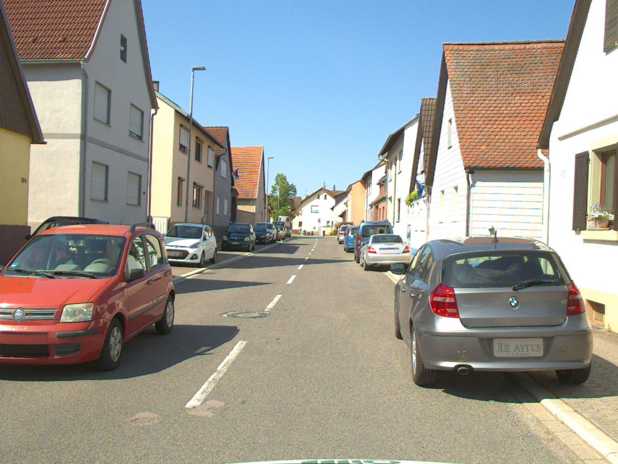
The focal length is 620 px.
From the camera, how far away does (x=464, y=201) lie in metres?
20.1

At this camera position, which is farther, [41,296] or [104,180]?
[104,180]

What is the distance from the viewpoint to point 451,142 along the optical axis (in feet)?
75.3

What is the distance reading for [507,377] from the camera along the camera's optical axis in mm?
6365

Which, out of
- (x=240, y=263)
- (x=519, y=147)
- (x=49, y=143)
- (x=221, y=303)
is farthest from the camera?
(x=240, y=263)

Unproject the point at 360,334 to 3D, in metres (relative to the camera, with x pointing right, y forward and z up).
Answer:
(0.77, 9.21, -1.44)

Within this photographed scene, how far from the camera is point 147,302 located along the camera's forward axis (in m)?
7.89

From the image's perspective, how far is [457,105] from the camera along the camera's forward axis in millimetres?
20797

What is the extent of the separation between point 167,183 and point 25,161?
1633 cm

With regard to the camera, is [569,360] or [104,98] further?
[104,98]

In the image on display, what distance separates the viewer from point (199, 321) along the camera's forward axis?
10295 mm

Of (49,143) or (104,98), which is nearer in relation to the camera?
(49,143)

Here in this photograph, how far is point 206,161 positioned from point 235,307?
3214 cm

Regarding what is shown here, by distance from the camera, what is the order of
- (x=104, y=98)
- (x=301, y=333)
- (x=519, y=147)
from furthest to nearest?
(x=104, y=98) → (x=519, y=147) → (x=301, y=333)

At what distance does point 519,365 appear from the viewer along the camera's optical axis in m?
5.55

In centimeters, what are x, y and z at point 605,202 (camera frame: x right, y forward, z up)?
(495, 1034, 47)

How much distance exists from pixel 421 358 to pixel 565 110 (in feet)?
24.6

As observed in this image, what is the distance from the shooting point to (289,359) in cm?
766

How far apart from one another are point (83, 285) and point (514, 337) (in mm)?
4706

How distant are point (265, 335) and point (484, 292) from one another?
4.23m

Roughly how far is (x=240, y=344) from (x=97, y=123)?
1652 cm

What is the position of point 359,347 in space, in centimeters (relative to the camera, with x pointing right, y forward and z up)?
(68, 833, -147)

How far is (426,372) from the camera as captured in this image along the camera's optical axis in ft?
19.8
